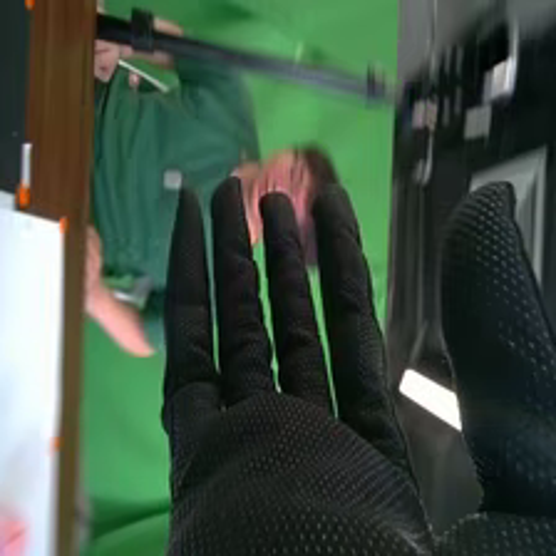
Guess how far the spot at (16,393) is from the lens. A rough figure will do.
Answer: About 11in.
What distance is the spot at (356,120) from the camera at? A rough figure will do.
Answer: Approximately 57in.
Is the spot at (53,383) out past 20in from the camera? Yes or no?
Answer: No.
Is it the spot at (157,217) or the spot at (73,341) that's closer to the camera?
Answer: The closer one is the spot at (73,341).
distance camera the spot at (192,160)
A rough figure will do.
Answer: That's 31in.
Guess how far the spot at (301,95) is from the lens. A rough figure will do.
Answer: Estimated at 54in.
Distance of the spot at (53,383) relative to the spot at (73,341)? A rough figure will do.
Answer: About 2in, straight-line.
